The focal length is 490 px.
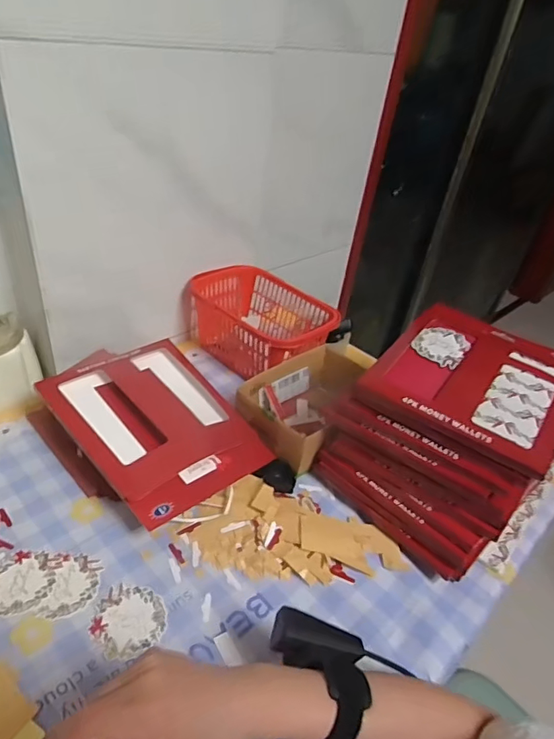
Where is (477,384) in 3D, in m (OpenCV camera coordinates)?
(0.210, 0.017, 0.522)

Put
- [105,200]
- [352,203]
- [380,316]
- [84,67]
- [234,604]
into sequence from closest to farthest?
[234,604]
[84,67]
[105,200]
[352,203]
[380,316]

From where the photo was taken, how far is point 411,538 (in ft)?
1.726

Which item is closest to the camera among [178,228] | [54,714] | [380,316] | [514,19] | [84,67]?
[54,714]

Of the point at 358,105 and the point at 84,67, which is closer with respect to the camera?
the point at 84,67

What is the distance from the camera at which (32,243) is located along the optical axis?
575 millimetres

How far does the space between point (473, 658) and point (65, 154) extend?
1.521 metres

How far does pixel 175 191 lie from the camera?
2.239ft

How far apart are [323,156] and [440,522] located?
84.5 cm

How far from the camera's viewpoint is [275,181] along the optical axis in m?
1.078

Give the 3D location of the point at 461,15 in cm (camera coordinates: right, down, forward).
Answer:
(52.9, -101.6, 148.2)

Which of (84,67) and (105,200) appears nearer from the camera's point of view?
(84,67)

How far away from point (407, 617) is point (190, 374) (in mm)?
385

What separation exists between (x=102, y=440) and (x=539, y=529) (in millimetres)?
516

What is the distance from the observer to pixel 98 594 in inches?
17.90

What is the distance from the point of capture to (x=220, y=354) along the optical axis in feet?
2.549

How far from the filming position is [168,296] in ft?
2.461

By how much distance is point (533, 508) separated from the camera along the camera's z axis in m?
0.603

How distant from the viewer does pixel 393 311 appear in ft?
5.851

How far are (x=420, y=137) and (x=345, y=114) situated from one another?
0.769m

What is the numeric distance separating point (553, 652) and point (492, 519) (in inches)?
44.61

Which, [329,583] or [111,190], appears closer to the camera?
[329,583]

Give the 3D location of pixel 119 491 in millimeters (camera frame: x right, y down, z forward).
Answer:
(-161, 125, 491)
